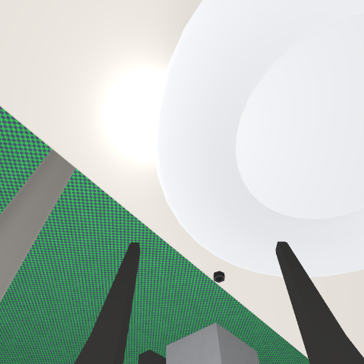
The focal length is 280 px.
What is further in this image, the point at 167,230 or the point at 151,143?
the point at 167,230

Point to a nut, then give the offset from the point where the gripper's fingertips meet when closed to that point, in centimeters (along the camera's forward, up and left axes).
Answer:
(218, 277), offset (12.5, -5.8, -2.2)

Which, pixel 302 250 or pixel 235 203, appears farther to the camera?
pixel 302 250

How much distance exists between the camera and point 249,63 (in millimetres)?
152

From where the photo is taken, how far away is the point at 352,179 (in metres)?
0.201

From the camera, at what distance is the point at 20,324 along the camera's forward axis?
5.983 ft

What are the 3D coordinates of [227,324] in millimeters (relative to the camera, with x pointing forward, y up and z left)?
(1898, -970, -312)

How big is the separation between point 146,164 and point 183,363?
202.7 cm

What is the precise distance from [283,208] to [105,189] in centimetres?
13.5

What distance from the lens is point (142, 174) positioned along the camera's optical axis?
0.198 meters

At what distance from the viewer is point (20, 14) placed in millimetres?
144

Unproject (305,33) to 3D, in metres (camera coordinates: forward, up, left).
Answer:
(0.147, 0.079, -0.066)

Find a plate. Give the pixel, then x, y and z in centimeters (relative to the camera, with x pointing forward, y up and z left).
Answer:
(298,132), at (18.0, 3.2, -7.5)

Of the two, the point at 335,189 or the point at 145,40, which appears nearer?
the point at 145,40

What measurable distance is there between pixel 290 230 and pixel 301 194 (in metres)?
0.033

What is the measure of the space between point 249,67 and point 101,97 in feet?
0.286

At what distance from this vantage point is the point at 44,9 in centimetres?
14.3

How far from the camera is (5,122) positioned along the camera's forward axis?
1073 millimetres

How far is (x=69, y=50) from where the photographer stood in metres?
0.153
